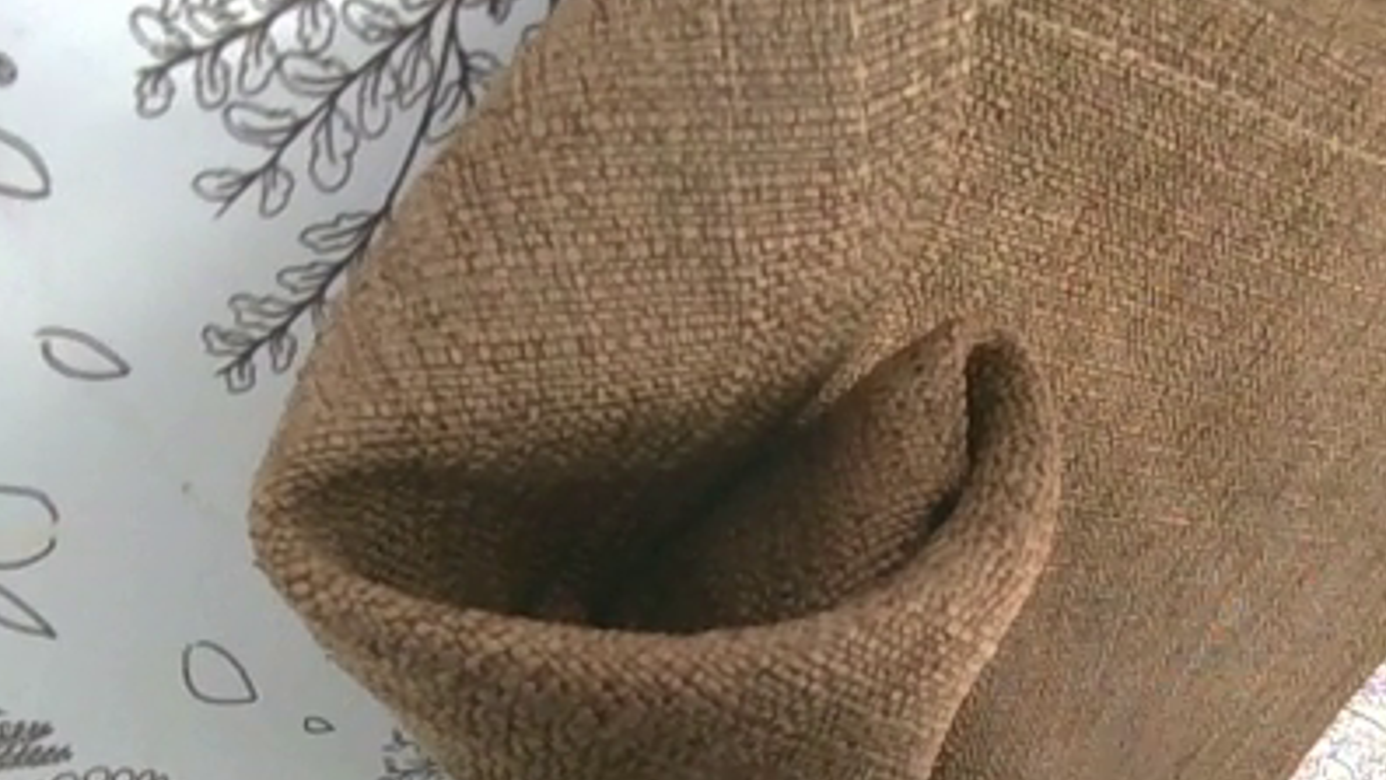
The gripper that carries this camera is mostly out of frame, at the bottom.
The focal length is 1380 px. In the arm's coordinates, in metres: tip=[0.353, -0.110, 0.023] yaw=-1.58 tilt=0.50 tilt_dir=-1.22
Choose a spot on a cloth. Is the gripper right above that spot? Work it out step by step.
Cloth: at (995, 306)
Spot straight below the gripper: (679, 718)
Error right in the picture ≈ 0.033 m
Error up in the picture ≈ 0.046 m
Picture right, in the arm's axes = (cos(yaw), sin(yaw)) = (cos(-1.58), sin(-1.58)) = (-0.009, -1.000)
Picture up, in the arm's axes = (-sin(yaw), cos(yaw)) = (1.000, -0.009)
Move = error right × picture right + error up × picture up = 0.033 × (-0.009, -1.000) + 0.046 × (1.000, -0.009) = (0.046, -0.033) m
New position = tip + move = (0.353, -0.110) + (0.046, -0.033) = (0.399, -0.143) m
Distance to move = √(0.046² + (-0.033)²) = 0.057 m
Lined up (within 0.02 m)? 0.057 ≥ 0.02, so no
